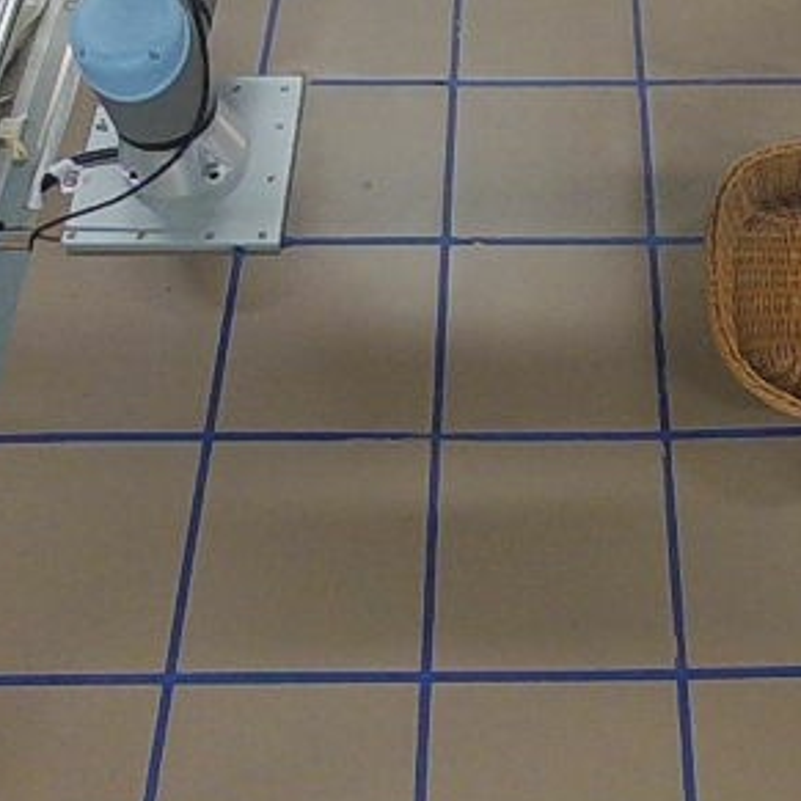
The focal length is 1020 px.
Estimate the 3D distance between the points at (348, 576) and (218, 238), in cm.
43.0
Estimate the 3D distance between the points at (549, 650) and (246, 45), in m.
0.86
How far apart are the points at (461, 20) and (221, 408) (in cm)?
60.4
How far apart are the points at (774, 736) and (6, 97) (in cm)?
210.7
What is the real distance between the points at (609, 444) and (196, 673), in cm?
45.3
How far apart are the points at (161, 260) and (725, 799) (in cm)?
82.0
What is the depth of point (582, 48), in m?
1.33
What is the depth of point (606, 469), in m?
1.05
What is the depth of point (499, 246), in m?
1.18
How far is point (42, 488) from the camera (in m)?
1.04
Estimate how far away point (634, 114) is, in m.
1.28
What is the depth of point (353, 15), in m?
1.36
